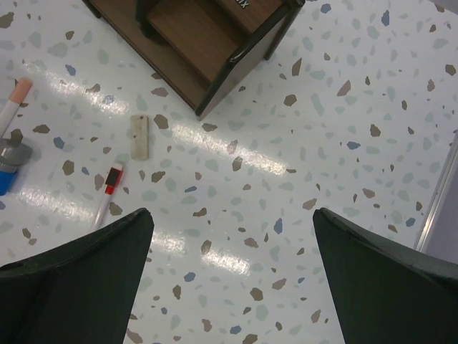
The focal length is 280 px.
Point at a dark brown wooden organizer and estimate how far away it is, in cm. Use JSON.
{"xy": [202, 44], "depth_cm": 27.9}
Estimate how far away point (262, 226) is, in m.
0.388
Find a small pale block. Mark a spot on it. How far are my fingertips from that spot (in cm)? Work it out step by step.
Where the fingertips would meet: at (232, 210), depth ≈ 14.9 cm
Small pale block: at (139, 121), depth ≈ 35.4 cm
Forward = object depth - fingertip depth = 35.4 - 14.9 = 20.5 cm
Right of the fingertips ≈ -11.9 cm
Down from the fingertips ≈ -8.7 cm
Total distance = √(forward² + right² + down²) = √(20.5² + (-11.9)² + (-8.7)²) = 25.2 cm
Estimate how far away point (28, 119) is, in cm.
34.5
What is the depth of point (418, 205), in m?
0.415
